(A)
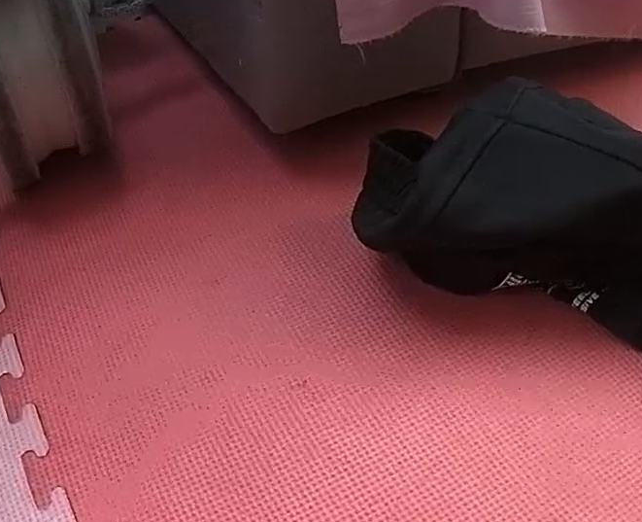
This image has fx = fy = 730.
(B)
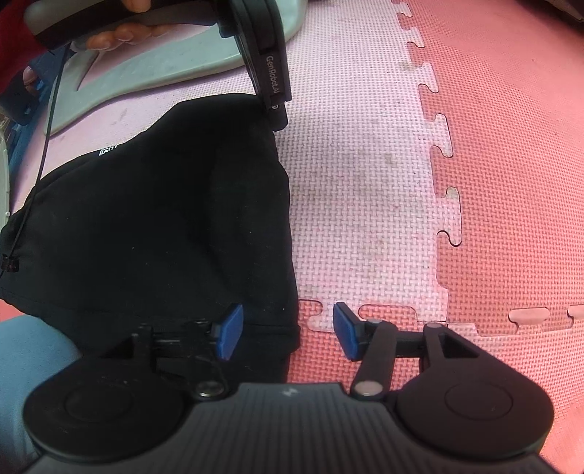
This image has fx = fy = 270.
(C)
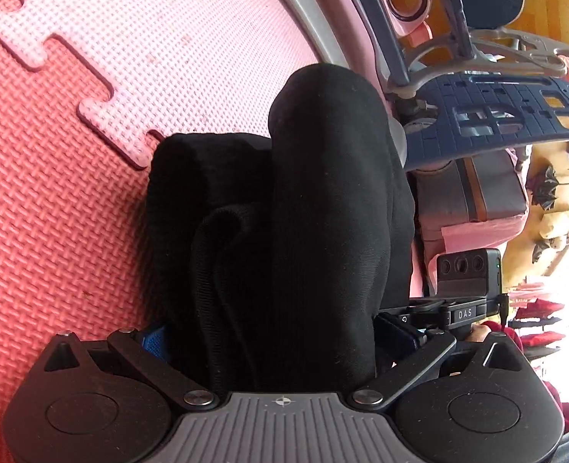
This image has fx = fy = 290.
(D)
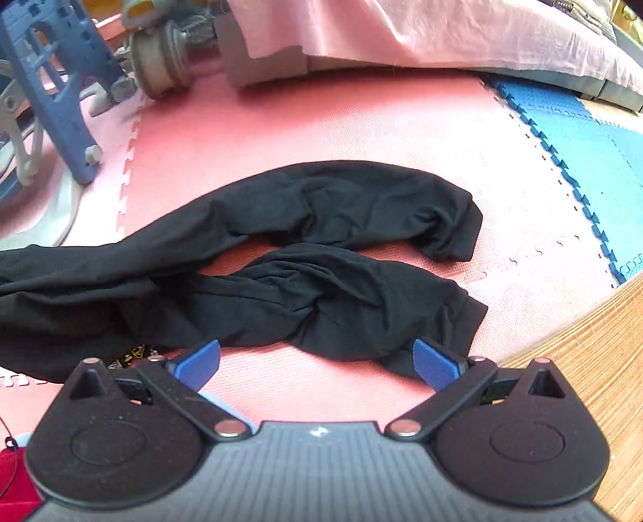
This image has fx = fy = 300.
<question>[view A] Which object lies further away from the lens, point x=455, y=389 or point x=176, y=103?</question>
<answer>point x=176, y=103</answer>
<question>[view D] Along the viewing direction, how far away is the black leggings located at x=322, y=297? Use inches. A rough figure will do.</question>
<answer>approximately 15 inches</answer>
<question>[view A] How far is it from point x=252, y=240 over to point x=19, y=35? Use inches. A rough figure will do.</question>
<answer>approximately 10 inches</answer>
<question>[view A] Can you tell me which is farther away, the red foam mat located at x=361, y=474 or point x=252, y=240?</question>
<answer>point x=252, y=240</answer>
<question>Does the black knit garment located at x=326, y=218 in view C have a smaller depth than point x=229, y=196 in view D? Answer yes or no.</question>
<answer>yes</answer>
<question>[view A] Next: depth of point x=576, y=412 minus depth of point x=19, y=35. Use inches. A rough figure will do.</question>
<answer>approximately -3 inches</answer>
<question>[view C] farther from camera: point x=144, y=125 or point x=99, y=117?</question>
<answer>point x=144, y=125</answer>
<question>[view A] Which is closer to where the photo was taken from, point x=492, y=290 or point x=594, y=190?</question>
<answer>point x=594, y=190</answer>
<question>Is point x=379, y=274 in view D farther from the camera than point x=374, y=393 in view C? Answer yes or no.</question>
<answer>yes</answer>
